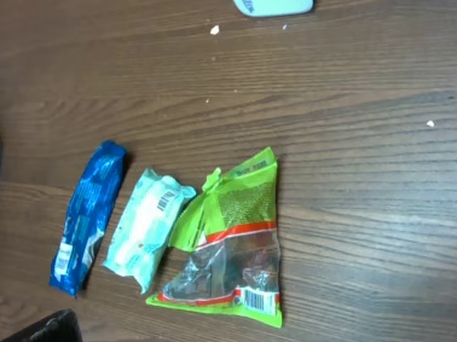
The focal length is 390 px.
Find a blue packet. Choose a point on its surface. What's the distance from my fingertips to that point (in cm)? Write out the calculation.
Where the fingertips would meet: pixel (267, 331), depth ≈ 9.5 cm
Blue packet: pixel (91, 207), depth ≈ 47.9 cm
Ahead = object depth − fingertip depth = 47.9 − 9.5 = 38.4 cm
Right of the fingertips ≈ -21.7 cm
Down from the fingertips ≈ -1.1 cm
Distance = √(ahead² + right² + down²) = √(38.4² + (-21.7)² + (-1.1)²) = 44.1 cm
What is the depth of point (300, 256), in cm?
39.7
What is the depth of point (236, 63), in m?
0.46
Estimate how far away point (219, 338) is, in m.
0.42
